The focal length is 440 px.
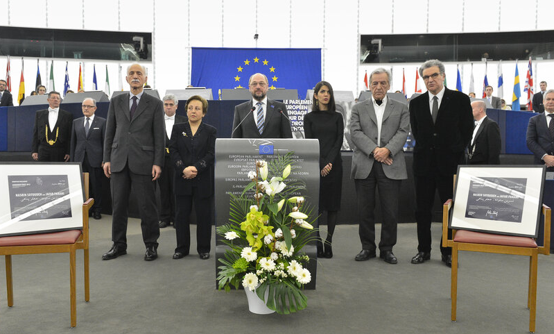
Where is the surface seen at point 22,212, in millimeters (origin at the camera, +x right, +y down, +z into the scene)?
(-1418, 251, 2439)

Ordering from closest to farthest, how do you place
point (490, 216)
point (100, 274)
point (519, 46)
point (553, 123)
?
point (490, 216) < point (100, 274) < point (553, 123) < point (519, 46)

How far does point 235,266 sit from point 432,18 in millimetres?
15187

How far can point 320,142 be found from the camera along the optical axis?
3935mm

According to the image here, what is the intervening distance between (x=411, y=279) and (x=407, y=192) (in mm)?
2559

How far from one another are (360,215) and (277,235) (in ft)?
5.43

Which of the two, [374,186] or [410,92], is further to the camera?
[410,92]

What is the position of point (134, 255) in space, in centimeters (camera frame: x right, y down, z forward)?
(-129, 81, 399)

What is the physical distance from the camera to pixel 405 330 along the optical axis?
7.55ft

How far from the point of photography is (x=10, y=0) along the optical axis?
14.8 meters

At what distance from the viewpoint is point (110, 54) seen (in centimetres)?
1433

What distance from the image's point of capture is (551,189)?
13.4 feet

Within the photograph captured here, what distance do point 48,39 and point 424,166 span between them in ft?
47.2

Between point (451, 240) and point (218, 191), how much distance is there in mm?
1429

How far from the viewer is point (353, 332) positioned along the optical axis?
2.27m

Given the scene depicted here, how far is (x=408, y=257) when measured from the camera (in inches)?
156

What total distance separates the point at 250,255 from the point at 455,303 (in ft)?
3.80

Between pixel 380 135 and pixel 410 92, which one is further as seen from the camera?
pixel 410 92

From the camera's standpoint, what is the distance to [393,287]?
3045mm

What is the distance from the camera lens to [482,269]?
3.54 m

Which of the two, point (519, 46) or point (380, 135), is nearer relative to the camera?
point (380, 135)

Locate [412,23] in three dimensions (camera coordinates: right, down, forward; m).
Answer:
(4.78, -5.03, 15.45)

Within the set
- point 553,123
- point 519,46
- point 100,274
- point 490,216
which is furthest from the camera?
point 519,46
